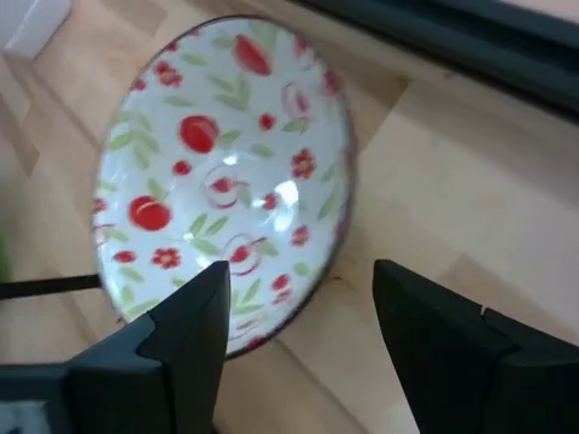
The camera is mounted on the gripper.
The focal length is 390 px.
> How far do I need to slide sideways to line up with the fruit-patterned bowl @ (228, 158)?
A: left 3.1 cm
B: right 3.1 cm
A: left 3.1 cm
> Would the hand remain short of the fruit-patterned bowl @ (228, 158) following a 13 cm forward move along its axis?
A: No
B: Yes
A: No
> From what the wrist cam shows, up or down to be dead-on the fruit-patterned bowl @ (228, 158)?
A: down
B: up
B: up
